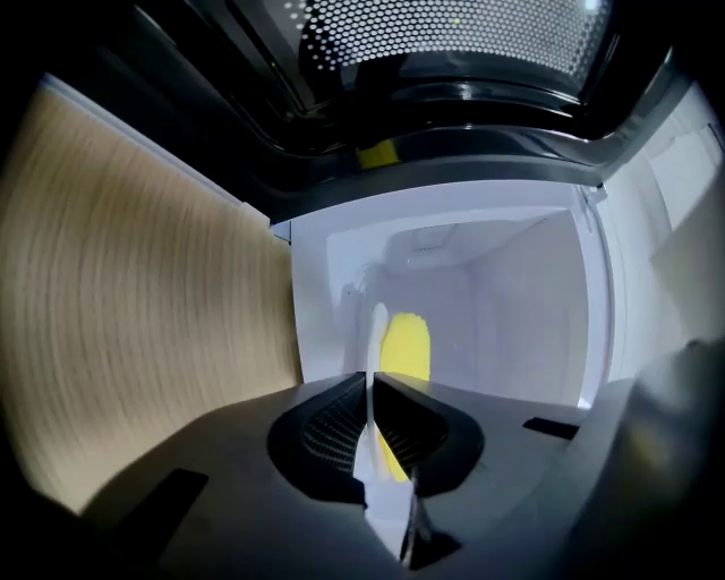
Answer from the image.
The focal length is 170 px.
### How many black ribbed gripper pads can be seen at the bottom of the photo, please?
There are two black ribbed gripper pads.

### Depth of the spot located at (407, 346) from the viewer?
About 138 millimeters.

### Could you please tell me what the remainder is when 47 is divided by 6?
The remainder is 5 when 47 is divided by 6.

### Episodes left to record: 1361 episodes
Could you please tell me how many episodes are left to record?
1361 episodes

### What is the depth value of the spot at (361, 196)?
Roughly 82 millimeters.

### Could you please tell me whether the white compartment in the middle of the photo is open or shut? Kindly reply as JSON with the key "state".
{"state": "open"}

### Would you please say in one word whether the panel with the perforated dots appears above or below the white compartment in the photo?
Above

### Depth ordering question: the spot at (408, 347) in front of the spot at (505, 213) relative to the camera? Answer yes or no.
No

